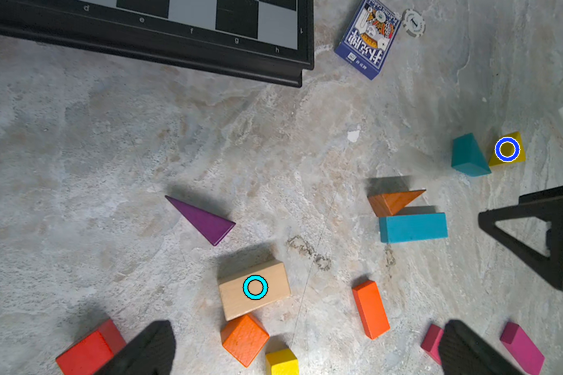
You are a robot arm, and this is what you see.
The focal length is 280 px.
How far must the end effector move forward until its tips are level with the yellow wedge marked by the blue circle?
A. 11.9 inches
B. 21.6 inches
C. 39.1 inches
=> A
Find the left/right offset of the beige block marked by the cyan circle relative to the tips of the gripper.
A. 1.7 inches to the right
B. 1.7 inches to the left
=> B
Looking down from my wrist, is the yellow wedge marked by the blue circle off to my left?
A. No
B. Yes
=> A
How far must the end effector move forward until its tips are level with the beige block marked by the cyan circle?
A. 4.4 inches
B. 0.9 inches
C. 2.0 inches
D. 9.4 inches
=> A
